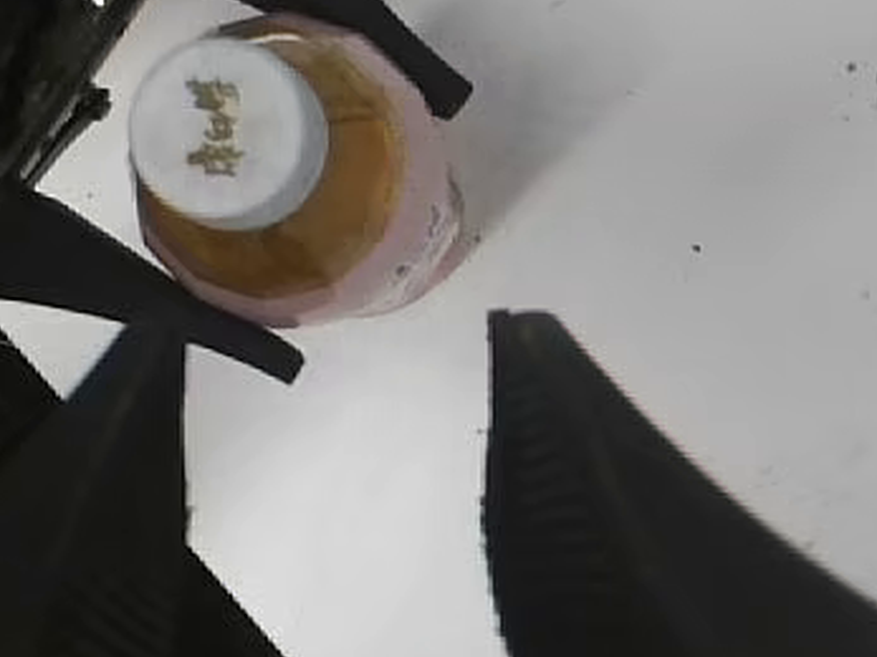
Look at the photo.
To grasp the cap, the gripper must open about 32 millimeters.
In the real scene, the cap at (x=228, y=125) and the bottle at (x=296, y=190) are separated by 16 millimeters, point to point.
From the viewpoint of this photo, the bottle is 201 millimeters away.
